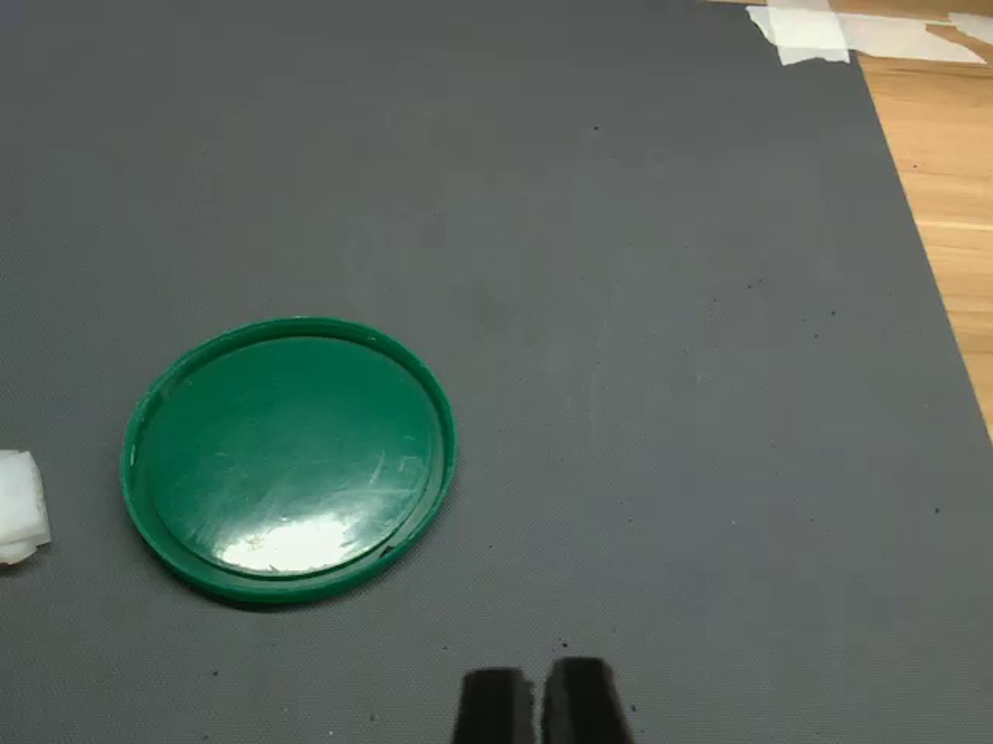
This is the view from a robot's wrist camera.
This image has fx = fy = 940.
Can you estimate how wide the green lid actually is?
A. 0.085 metres
B. 0.396 metres
C. 0.183 metres
A. 0.085 metres
